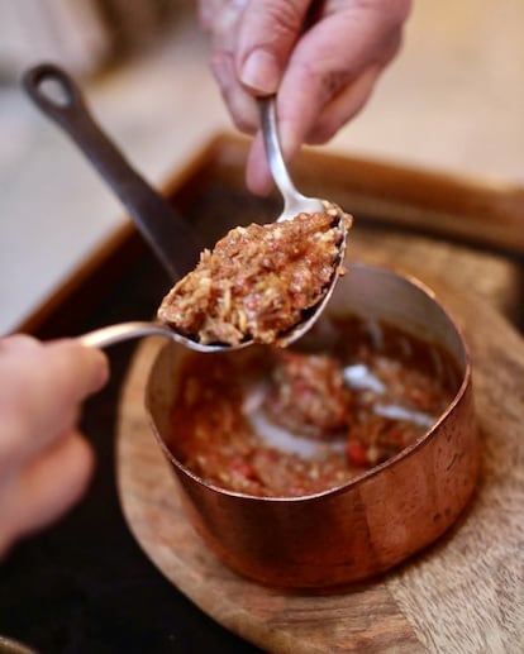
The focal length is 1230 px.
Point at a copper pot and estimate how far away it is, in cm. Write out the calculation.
Pixel: (361, 502)
Edges: (237, 571), (465, 351)
Apparent size = sqrt((465 - 237)**2 + (571 - 351)**2) = 317 px
Physical size ~ 12.2 cm
Distance from the camera = focal length * physical size / apparent size = 1230 * 12.2 / 317 = 47.3 cm
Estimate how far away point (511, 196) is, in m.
0.633
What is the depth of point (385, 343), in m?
0.575
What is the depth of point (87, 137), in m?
0.564
